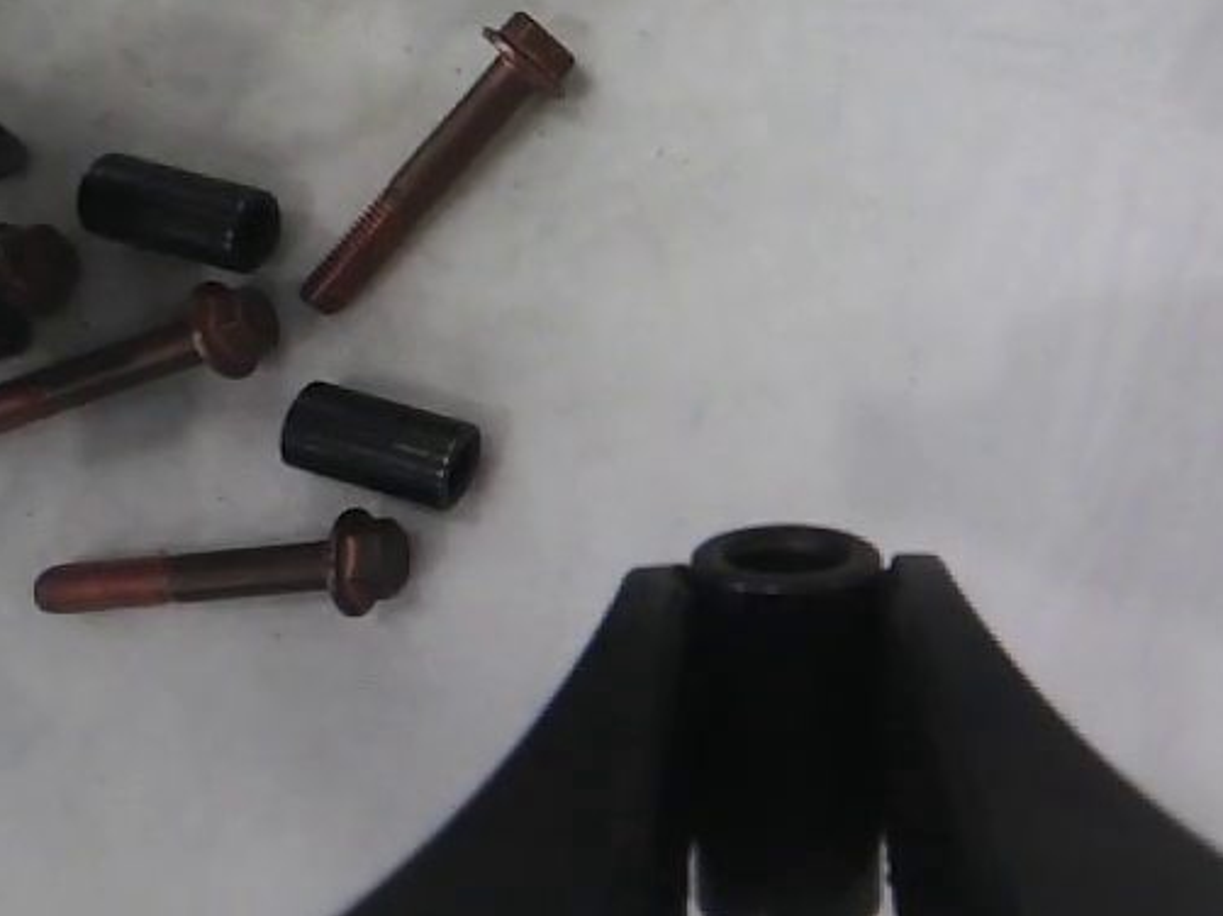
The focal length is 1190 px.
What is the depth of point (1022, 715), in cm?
8.7
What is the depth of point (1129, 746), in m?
0.231
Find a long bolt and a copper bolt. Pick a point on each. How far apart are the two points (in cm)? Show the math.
Long bolt: at (227, 330), depth ~ 23.6 cm
Copper bolt: at (32, 266), depth ~ 24.1 cm
Offset across the image ~ 4.3 cm
Depth offset = 24.1 - 23.6 = 0.5 cm
Straight-line distance = sqrt(offset across the image**2 + depth offset**2) = sqrt(4.3**2 + 0.5**2) = 4.3 cm
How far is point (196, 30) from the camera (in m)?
0.252
